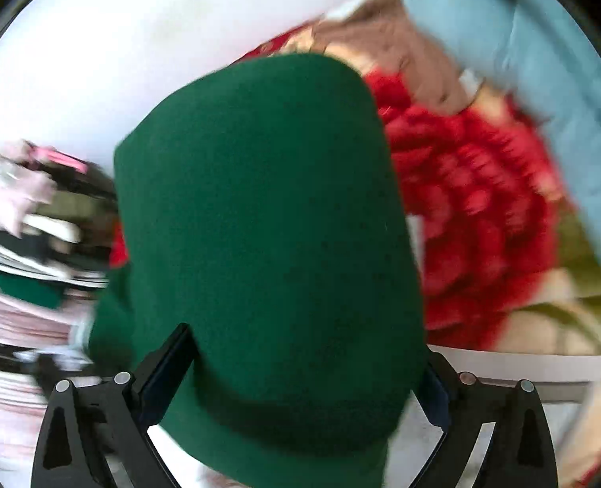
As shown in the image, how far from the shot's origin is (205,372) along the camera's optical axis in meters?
0.089

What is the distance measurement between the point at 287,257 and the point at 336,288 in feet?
0.060

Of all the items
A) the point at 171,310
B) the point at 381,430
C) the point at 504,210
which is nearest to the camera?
the point at 381,430

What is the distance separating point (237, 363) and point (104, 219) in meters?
2.093

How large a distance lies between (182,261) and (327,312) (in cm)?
6.4

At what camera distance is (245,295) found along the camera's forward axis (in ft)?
0.267

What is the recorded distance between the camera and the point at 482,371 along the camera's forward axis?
0.606 feet

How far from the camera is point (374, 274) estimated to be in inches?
3.00

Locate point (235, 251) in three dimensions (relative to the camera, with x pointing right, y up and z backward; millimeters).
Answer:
(-22, -3, -83)

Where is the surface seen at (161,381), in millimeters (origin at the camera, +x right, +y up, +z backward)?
(-51, -50, -68)

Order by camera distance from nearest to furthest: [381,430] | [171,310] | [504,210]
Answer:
[381,430]
[171,310]
[504,210]

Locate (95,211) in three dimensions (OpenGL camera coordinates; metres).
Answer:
(-1.547, 0.278, -1.356)

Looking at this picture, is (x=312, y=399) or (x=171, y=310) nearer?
(x=312, y=399)

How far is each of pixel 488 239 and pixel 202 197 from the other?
268 mm

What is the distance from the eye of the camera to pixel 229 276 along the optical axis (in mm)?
84

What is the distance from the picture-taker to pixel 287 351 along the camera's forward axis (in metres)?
0.077

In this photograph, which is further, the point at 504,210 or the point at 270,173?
the point at 504,210

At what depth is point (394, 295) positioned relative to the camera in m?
0.077

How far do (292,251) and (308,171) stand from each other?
0.085 feet

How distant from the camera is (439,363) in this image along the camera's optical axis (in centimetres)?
7.5

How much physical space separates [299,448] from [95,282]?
1684 mm

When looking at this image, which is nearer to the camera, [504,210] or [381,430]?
[381,430]

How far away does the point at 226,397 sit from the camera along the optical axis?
0.084 metres
